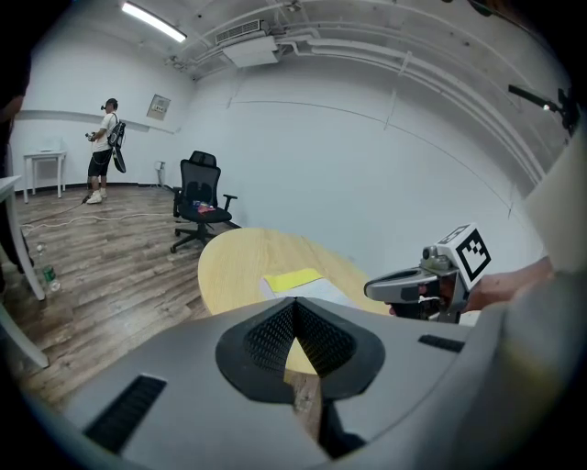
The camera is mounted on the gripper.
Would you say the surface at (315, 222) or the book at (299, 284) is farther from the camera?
The surface at (315, 222) is deeper.

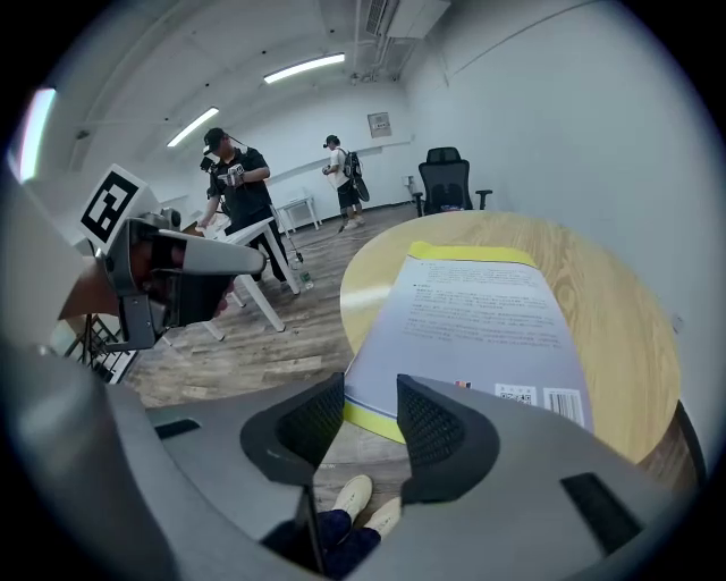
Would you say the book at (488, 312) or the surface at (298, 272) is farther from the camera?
The surface at (298, 272) is deeper.

